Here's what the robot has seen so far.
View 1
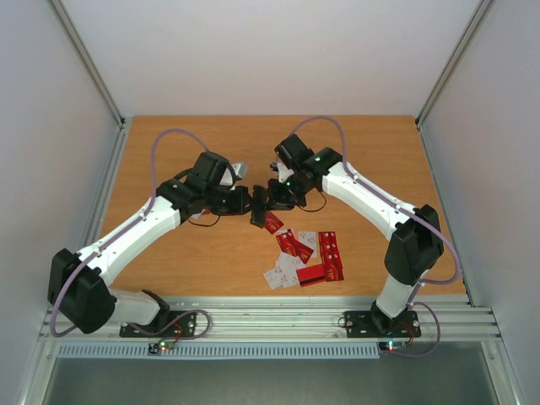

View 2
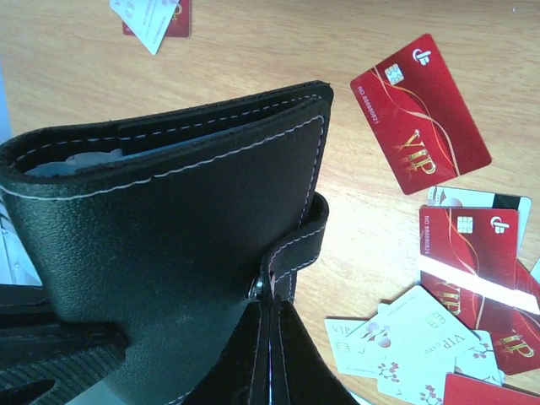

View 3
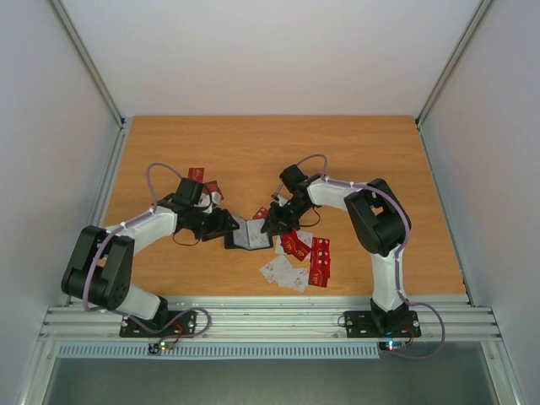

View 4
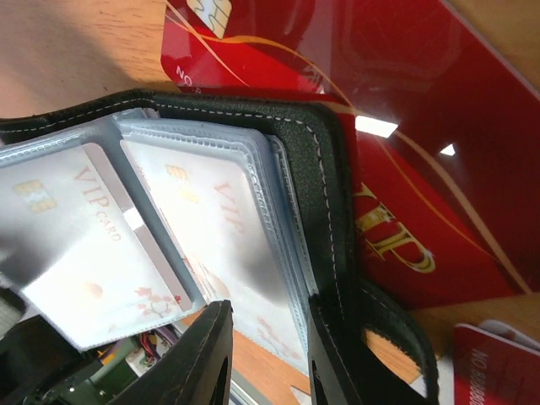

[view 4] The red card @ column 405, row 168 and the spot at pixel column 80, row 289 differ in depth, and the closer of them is the red card @ column 405, row 168.
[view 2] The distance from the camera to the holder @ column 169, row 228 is 7.2 centimetres.
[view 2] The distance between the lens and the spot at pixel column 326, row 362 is 30.0 centimetres.
